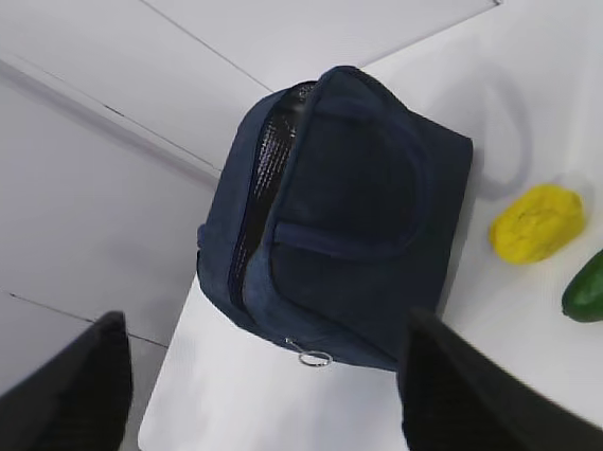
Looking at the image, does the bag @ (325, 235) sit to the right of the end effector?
yes
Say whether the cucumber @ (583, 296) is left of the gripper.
no
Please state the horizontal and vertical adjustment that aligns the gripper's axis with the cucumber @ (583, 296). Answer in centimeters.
21.3 centimeters to the right; 10.5 centimeters down
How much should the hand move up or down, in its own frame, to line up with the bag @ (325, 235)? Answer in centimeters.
8.1 centimeters down
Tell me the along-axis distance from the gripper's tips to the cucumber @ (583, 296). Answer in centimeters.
18.8 centimeters
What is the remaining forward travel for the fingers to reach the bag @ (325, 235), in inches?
9.3 inches
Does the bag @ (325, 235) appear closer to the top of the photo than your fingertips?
yes
